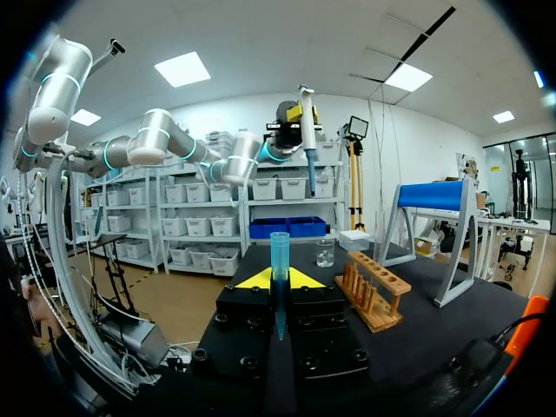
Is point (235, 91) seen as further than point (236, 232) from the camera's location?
Yes

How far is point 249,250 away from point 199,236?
1.514 m

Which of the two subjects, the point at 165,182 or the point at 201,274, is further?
the point at 165,182

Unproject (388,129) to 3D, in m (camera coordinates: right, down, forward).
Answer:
(1.849, -1.283, 2.596)

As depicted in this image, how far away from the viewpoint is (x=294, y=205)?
2563mm

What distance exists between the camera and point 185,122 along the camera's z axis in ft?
8.241

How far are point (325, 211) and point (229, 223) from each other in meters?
1.331

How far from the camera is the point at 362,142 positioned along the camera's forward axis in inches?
101.28

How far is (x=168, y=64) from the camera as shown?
138.3 cm

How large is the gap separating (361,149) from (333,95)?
48.93 inches

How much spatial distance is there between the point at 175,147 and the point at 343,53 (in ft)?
6.948

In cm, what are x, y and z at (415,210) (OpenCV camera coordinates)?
(181.1, 10.2, 200.0)

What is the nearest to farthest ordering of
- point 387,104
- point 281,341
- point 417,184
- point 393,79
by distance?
1. point 281,341
2. point 417,184
3. point 393,79
4. point 387,104

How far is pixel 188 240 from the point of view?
6.624 ft

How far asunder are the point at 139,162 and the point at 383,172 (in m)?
3.031

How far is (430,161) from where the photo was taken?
8.626 ft

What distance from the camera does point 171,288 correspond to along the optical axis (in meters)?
1.653

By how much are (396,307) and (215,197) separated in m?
2.108

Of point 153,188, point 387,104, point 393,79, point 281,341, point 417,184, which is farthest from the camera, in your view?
point 387,104

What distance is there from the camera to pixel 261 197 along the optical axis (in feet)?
6.576

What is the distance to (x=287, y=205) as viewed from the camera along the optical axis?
2560 mm

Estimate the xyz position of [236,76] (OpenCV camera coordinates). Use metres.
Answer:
(-0.612, -1.726, 2.000)

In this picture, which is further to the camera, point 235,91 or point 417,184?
point 235,91
